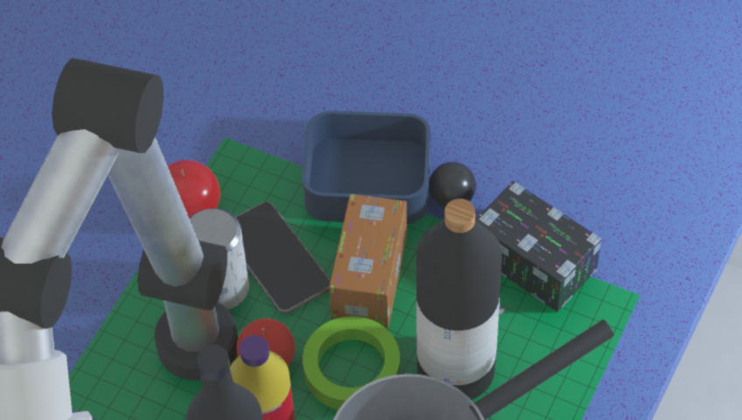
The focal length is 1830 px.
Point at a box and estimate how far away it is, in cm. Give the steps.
Pixel: (541, 245)
Opposite edges: (484, 210), (586, 280)
Span in the image = √((586 - 484)² + (280 - 210)²) = 124 px
Physical span ≈ 14.2 cm
Distance from the camera = focal length · physical span / span in the image = 1830 · 14.2 / 124 = 209.6 cm
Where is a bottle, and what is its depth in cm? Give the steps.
Pixel: (264, 378)
Opposite edges: (252, 392), (286, 365)
Span in the image = √((286 - 252)² + (392 - 365)²) = 43 px
Physical span ≈ 4.7 cm
Distance from the camera = focal length · physical span / span in the image = 1830 · 4.7 / 43 = 200.0 cm
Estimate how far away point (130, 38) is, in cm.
235.6
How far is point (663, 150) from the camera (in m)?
2.233
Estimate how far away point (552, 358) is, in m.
1.939
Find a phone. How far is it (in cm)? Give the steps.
Pixel: (280, 259)
Opposite edges: (252, 276), (299, 240)
Span in the image = √((299 - 252)² + (276 - 240)²) = 59 px
Physical span ≈ 7.2 cm
Distance from the camera = focal length · physical span / span in the image = 1830 · 7.2 / 59 = 223.3 cm
